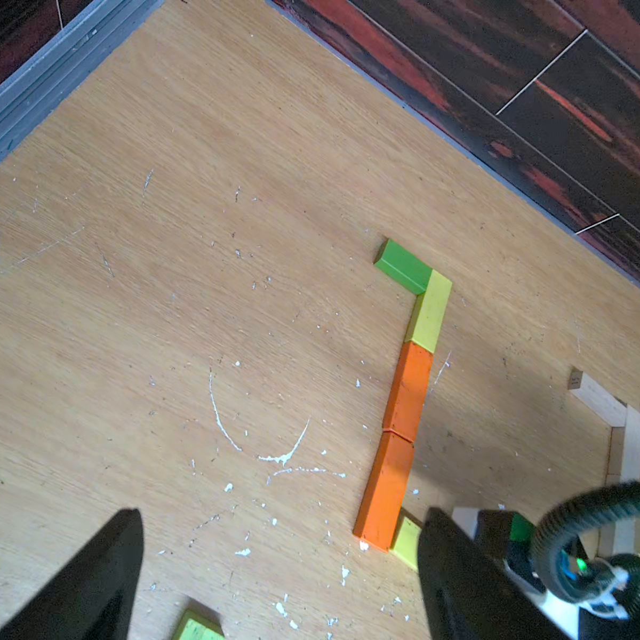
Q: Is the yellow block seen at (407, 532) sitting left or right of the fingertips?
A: right
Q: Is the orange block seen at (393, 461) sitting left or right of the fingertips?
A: right
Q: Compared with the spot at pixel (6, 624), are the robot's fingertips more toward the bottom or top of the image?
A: top
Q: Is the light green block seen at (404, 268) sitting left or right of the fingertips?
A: right
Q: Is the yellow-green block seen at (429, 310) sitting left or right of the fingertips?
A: right
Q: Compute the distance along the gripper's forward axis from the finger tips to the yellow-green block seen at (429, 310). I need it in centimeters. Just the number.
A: 29
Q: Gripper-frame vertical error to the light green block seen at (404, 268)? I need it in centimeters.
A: down 4
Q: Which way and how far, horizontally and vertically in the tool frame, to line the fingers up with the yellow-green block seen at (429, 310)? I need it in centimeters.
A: right 17, then down 7
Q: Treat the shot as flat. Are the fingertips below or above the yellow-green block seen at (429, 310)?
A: below
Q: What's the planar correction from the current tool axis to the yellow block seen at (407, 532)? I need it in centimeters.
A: right 12, then down 21
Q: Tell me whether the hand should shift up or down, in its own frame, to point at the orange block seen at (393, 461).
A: down
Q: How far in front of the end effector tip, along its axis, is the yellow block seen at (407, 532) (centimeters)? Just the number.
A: 14
